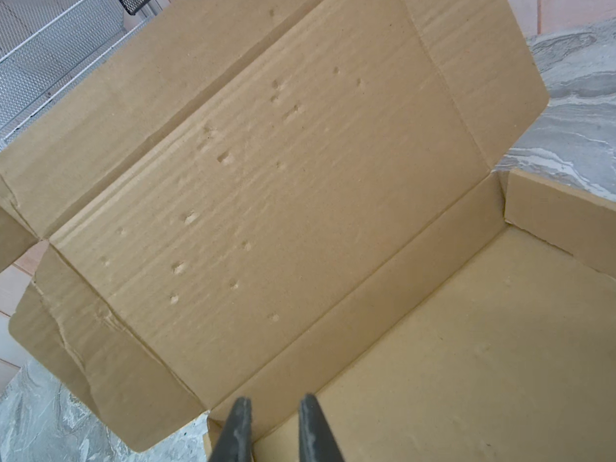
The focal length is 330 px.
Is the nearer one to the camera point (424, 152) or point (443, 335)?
point (424, 152)

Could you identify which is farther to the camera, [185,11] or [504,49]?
[504,49]

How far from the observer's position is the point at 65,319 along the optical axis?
17.5cm

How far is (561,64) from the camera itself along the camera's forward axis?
370 mm

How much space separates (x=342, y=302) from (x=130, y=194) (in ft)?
0.508

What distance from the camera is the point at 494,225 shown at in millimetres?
280

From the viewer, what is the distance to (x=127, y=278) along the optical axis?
0.593ft

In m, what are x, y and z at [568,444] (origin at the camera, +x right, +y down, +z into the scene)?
(0.138, 0.107, 0.196)

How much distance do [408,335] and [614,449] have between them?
114 millimetres

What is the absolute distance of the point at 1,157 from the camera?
0.485ft

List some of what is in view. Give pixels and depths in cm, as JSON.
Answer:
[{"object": "tray", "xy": [541, 397], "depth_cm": 21.2}, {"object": "raised lid", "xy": [268, 166], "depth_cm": 19.1}]

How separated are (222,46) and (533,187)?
0.217 m

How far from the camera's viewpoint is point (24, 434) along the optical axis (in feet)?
1.313

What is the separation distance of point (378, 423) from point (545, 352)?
0.113 metres

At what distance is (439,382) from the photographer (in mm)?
238

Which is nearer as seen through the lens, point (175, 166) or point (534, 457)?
point (175, 166)

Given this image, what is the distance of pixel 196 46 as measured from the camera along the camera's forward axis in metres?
0.162

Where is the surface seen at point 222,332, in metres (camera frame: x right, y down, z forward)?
(-0.057, 0.062, 0.213)
